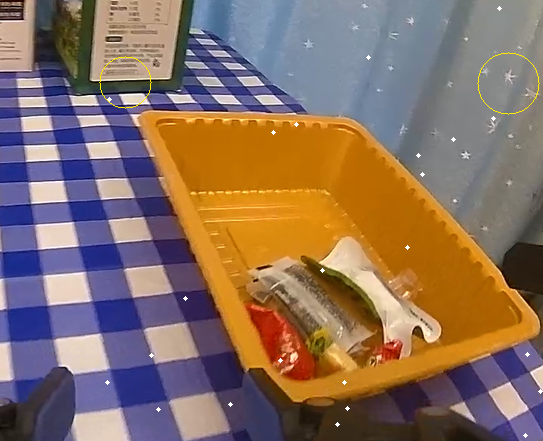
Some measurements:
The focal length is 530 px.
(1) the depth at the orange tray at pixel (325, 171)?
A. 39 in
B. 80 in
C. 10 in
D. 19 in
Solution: D
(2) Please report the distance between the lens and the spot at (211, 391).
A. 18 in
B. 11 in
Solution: B
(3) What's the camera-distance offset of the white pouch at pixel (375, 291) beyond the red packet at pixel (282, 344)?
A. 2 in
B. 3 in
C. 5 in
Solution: B
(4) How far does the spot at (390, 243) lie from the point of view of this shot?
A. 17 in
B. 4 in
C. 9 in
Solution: A
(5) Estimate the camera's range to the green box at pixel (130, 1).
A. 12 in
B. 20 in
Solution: B
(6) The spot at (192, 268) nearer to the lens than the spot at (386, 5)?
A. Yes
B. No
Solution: A
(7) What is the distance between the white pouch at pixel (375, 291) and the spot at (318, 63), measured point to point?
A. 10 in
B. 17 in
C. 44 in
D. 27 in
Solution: D
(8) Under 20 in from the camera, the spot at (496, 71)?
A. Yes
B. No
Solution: B
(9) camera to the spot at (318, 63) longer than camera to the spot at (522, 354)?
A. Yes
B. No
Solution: A
